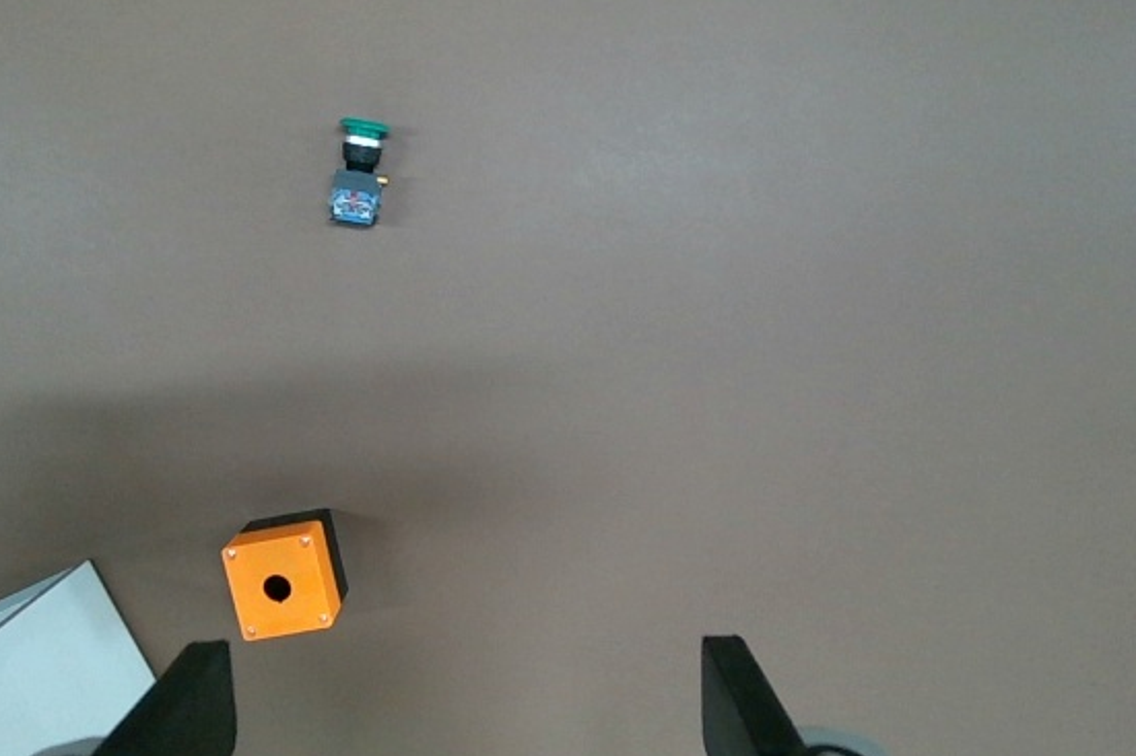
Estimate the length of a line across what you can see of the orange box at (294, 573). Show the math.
Real span ≈ 8.7 cm
Edges: (231, 588), (341, 563)
Span in pixels = √((341 − 231)² + (588 − 563)²) = 113 px
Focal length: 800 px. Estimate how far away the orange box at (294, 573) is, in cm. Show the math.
Depth = focal length × real span / span in pixels = 800 × 8.7 / 113 = 61.6 cm
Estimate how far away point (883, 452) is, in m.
0.67
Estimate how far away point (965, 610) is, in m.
0.69
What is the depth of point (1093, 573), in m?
0.69
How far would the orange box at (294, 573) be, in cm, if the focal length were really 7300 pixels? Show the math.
Depth = focal length × real span / span in pixels = 7300 × 8.7 / 113 = 562.0 cm
